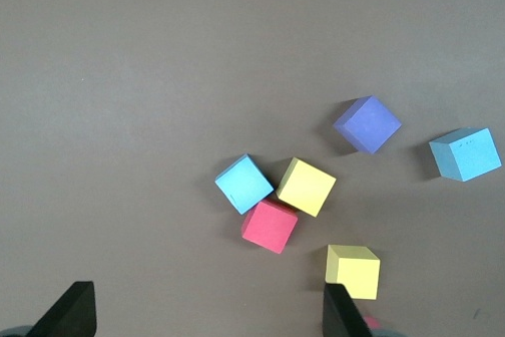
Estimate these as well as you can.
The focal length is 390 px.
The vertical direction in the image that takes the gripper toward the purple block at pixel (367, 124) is up.
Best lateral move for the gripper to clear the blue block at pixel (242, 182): left.
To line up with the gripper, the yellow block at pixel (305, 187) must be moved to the left in this image.
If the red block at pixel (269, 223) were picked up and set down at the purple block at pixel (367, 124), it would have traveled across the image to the right.
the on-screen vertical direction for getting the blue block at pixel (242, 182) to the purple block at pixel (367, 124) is up
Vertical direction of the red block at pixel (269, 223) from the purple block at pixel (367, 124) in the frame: down
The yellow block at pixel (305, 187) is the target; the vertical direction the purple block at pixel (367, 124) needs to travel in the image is down.
